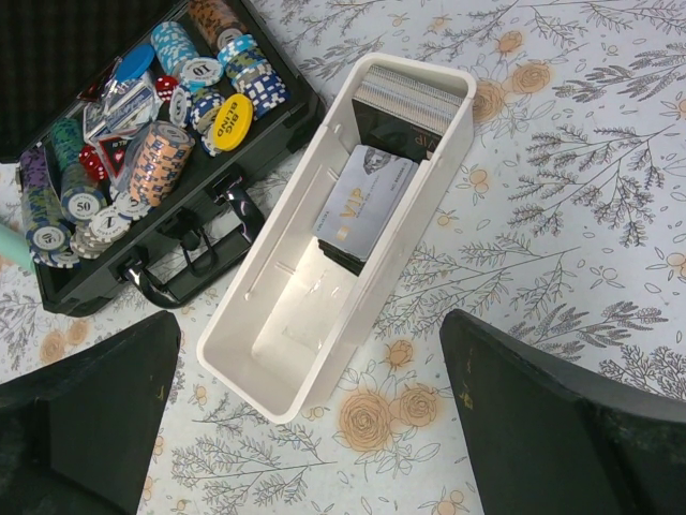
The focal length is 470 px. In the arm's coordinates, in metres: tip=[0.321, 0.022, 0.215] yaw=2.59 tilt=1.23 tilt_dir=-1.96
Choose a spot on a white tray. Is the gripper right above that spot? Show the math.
White tray: pixel (296, 313)
Going straight down, the gripper lands at: (440, 370)
Offset right in the image ≈ -0.113 m
Offset up in the image ≈ 0.052 m
Image right, in the arm's axes = (cos(yaw), sin(yaw)) = (cos(2.59), sin(2.59)) = (-0.852, 0.524)
Image up, in the arm's axes = (-sin(yaw), cos(yaw)) = (-0.524, -0.852)
Move = offset right × image right + offset up × image up = -0.113 × (-0.852, 0.524) + 0.052 × (-0.524, -0.852) = (0.069, -0.104) m
Goal = tip + move = (0.321, 0.022) + (0.069, -0.104) = (0.390, -0.082) m
Length of the move = √(0.069² + (-0.104)²) = 0.125 m
Lined up (within 0.02 m)? 0.125 ≥ 0.02, so no
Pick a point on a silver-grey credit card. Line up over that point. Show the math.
Silver-grey credit card: pixel (378, 172)
Going straight down, the gripper lands at: (440, 370)
Offset right in the image ≈ -0.030 m
Offset up in the image ≈ 0.155 m
Image right, in the arm's axes = (cos(yaw), sin(yaw)) = (cos(2.59), sin(2.59)) = (-0.852, 0.524)
Image up, in the arm's axes = (-sin(yaw), cos(yaw)) = (-0.524, -0.852)
Move = offset right × image right + offset up × image up = -0.030 × (-0.852, 0.524) + 0.155 × (-0.524, -0.852) = (-0.056, -0.148) m
Goal = tip + move = (0.321, 0.022) + (-0.056, -0.148) = (0.265, -0.126) m
Length of the move = √((-0.056)² + (-0.148)²) = 0.158 m
Lined up already (within 0.02 m)? 0.158 ≥ 0.02, so no
